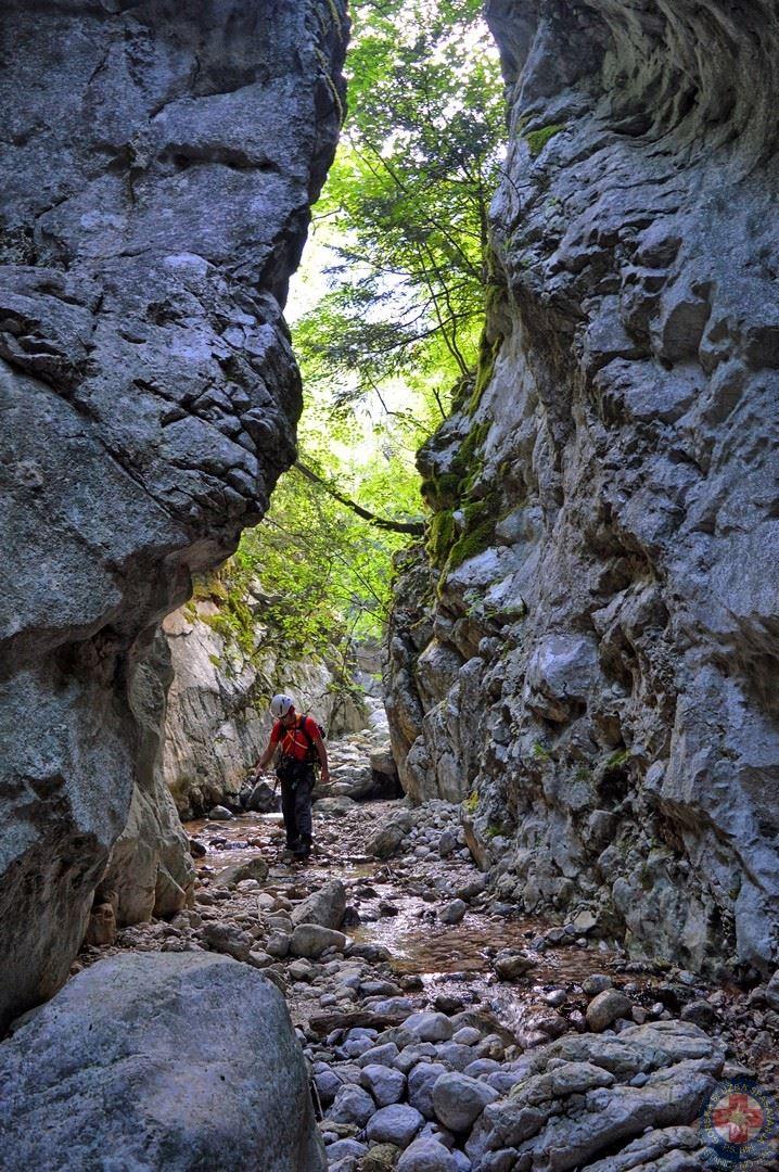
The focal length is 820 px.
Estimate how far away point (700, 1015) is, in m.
4.38
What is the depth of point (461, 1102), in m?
3.71
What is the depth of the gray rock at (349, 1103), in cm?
393.8
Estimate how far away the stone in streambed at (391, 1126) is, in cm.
375.0
